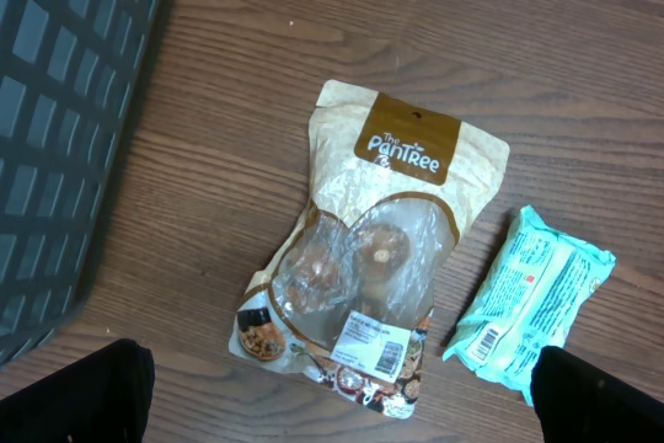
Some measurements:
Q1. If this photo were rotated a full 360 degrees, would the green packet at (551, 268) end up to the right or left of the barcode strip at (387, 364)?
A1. Right.

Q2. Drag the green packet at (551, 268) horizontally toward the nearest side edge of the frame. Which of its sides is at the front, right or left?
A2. Right.

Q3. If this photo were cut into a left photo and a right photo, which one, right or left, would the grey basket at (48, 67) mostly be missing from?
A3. Right.

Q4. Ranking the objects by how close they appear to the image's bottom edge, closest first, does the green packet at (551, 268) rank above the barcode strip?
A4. No.

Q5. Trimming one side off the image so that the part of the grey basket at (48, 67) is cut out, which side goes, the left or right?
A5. Left.

